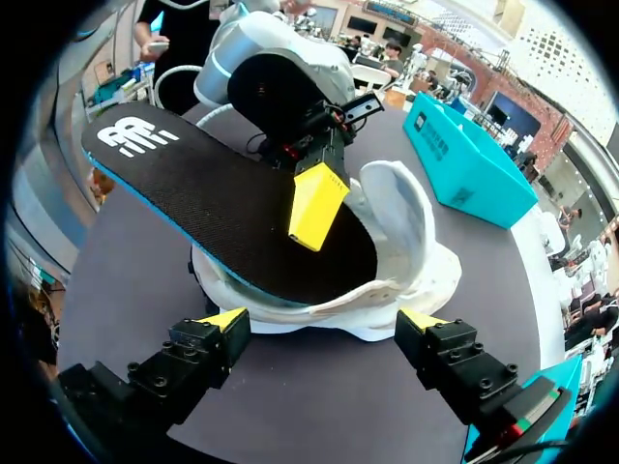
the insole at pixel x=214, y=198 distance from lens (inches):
3.0
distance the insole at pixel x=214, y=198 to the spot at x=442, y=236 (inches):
13.7
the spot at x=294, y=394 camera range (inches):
6.0
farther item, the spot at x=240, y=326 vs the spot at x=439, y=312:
spot at x=439, y=312
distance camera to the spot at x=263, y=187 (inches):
3.8
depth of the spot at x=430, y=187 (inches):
15.4
